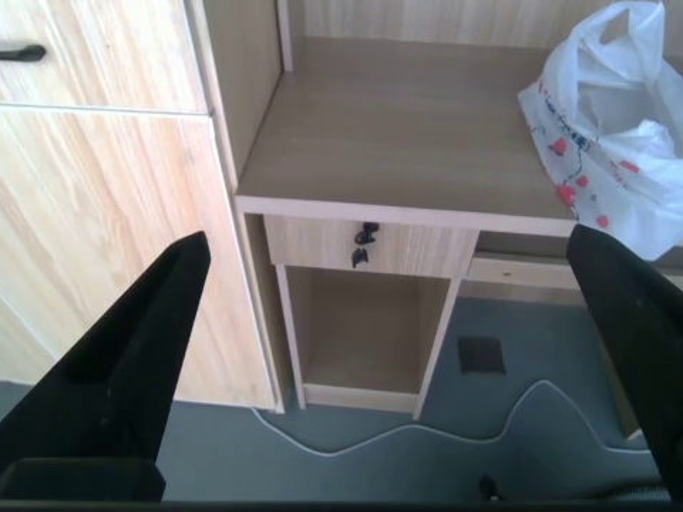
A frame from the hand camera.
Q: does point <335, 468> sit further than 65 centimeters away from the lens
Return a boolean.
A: true
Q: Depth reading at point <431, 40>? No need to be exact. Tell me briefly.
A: That's 79 centimeters.
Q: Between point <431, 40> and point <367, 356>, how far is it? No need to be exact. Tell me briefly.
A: Roughly 61 centimeters.
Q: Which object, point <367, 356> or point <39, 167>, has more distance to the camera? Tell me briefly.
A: Point <367, 356> is more distant.
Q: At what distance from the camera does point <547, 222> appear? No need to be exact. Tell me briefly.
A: I'd say 54 centimeters.
